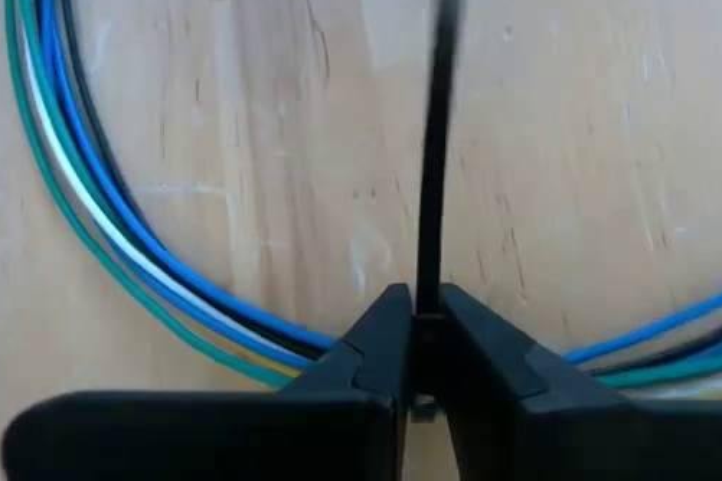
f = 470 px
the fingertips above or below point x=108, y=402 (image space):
above
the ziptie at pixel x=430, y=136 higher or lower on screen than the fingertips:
higher
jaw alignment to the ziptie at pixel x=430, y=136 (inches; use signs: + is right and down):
+0.1, -1.4
